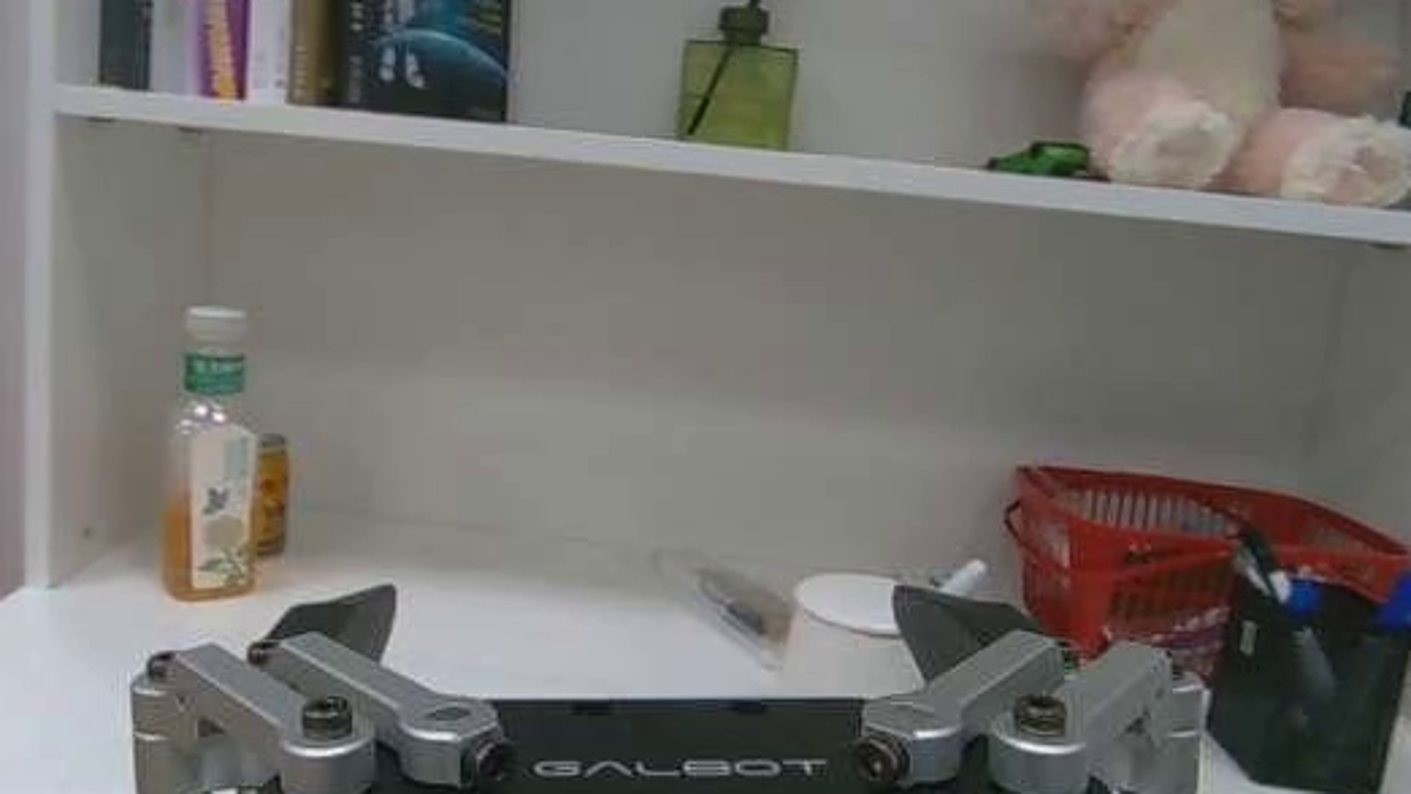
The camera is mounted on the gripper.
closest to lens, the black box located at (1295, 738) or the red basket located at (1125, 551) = The black box.
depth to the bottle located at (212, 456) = 27.7 inches.
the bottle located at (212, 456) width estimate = 2.2 inches.
